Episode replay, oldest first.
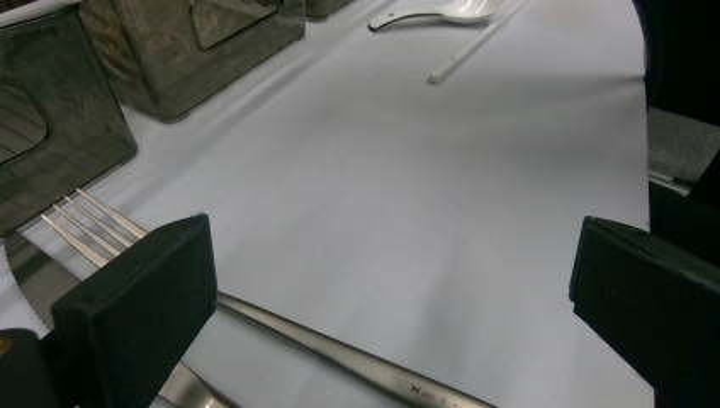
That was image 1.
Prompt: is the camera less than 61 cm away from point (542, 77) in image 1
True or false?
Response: true

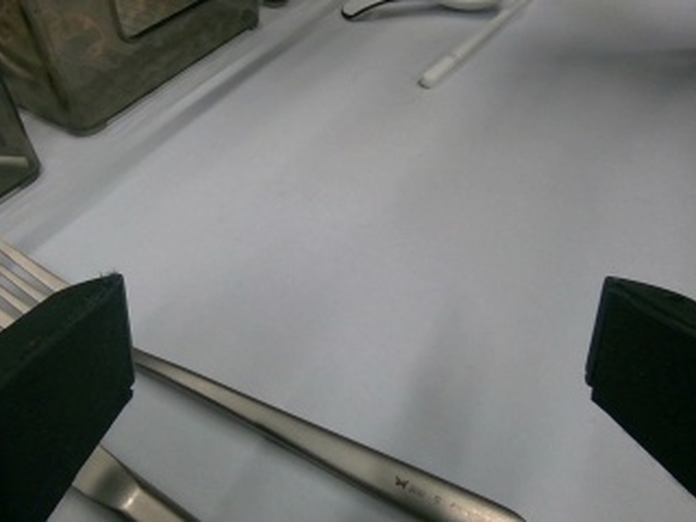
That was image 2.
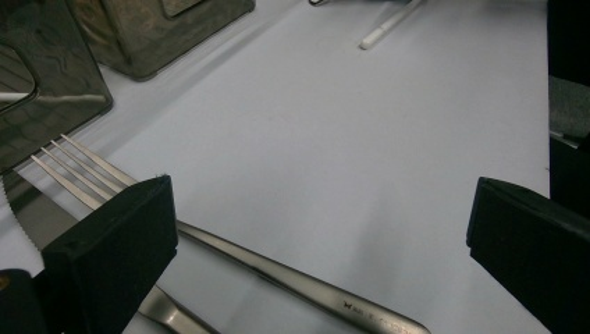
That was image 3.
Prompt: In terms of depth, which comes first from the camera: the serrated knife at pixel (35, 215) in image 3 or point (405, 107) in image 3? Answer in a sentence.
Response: Between point (405, 107) in image 3 and the serrated knife at pixel (35, 215) in image 3, the nearer to the camera turns out to be the serrated knife at pixel (35, 215) in image 3.

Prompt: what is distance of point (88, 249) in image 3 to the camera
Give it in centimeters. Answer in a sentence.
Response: The distance between the lens and point (88, 249) in image 3 is 5.4 cm.

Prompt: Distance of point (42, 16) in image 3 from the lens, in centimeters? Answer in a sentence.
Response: Relative to the camera, point (42, 16) in image 3 sits at a depth of 14.5 cm.

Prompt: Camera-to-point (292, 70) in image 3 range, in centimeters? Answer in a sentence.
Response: The distance from the camera to point (292, 70) in image 3 comes out to 23.7 cm.

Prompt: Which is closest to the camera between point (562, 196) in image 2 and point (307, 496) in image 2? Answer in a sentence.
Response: Between point (307, 496) in image 2 and point (562, 196) in image 2, the nearer to the camera turns out to be point (307, 496) in image 2.

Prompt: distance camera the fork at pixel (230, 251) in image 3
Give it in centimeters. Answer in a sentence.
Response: Seen from the camera, the fork at pixel (230, 251) in image 3 lies at a depth of 14.3 cm.

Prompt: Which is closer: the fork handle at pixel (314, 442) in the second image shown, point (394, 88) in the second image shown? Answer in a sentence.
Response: Of the fork handle at pixel (314, 442) in the second image shown and point (394, 88) in the second image shown, nearest the camera position is the fork handle at pixel (314, 442) in the second image shown.

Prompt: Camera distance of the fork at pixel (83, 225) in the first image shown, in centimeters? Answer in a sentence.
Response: The estimated depth of the fork at pixel (83, 225) in the first image shown from the camera is 17.2 cm.

